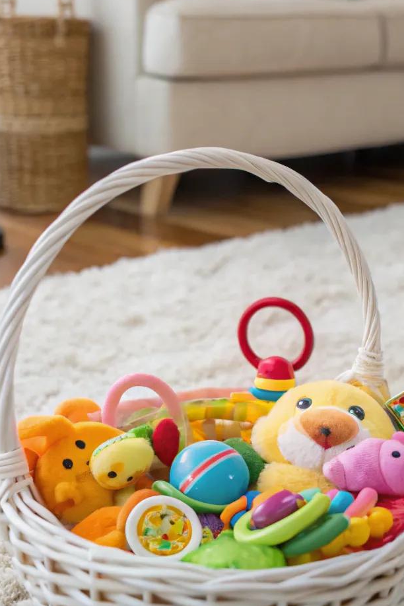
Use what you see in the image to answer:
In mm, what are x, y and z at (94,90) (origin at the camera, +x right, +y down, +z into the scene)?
(-275, -544, 2368)

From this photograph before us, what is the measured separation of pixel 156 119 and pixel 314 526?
1.63 m

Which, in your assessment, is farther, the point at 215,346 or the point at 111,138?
the point at 111,138

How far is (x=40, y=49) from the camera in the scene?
216cm

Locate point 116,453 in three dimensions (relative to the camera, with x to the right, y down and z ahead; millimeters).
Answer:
(-70, 124, 772)

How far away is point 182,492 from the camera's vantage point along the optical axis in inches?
30.0

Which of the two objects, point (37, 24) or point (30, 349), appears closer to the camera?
point (30, 349)

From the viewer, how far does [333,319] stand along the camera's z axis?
60.8 inches

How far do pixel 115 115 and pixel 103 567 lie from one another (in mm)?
1807

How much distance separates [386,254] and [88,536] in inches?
50.5

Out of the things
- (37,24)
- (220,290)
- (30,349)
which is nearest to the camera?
(30,349)

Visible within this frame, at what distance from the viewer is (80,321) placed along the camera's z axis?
152 centimetres

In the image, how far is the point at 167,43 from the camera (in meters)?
2.11

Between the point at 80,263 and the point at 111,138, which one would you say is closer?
the point at 80,263

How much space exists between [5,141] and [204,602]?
1.80m

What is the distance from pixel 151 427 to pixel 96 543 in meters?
0.16

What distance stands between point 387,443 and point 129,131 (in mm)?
1671

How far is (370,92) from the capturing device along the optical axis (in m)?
2.61

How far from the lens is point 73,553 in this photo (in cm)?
66

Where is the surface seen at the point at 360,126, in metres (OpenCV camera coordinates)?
(0.46, -0.51, 2.62)

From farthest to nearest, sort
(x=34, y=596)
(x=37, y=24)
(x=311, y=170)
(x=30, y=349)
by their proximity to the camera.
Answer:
(x=311, y=170)
(x=37, y=24)
(x=30, y=349)
(x=34, y=596)

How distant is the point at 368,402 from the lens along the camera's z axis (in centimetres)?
79

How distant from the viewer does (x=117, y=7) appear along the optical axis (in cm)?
222
